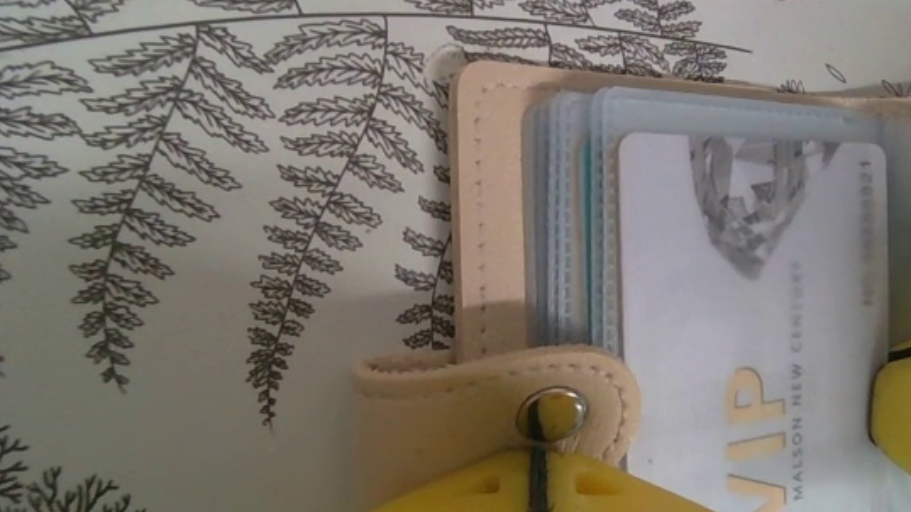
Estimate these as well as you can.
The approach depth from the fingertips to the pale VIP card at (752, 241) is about 2.3 cm.
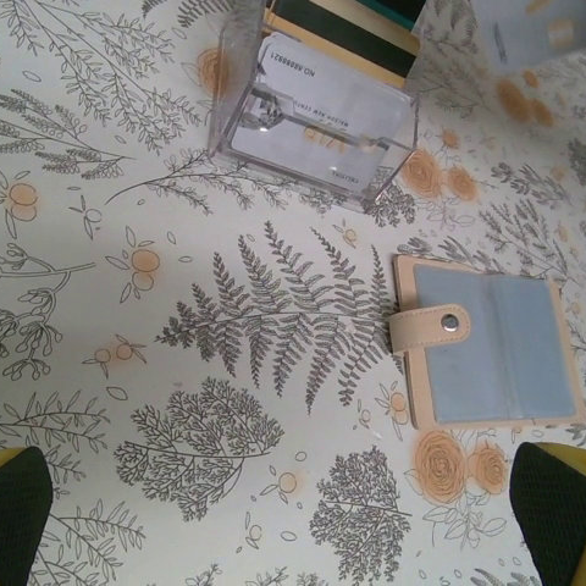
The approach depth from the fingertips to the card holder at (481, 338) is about 18.3 cm.
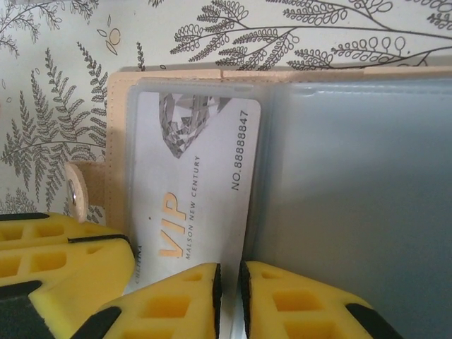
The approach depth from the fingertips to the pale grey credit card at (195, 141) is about 2.0 cm.
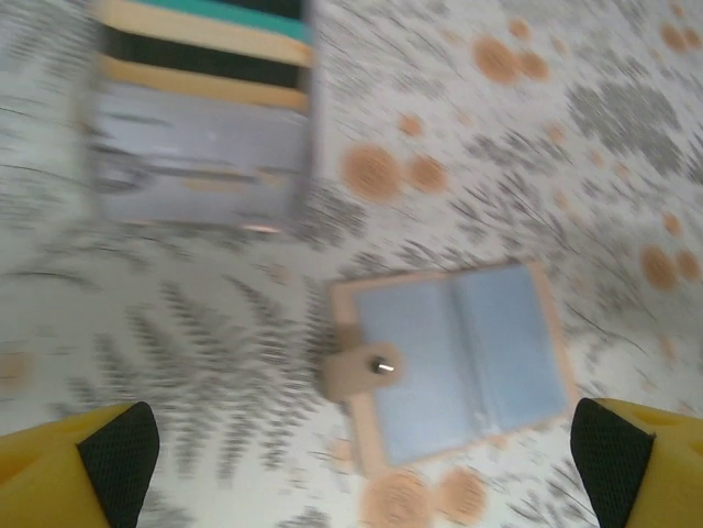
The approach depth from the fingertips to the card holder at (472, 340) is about 15.0 cm.
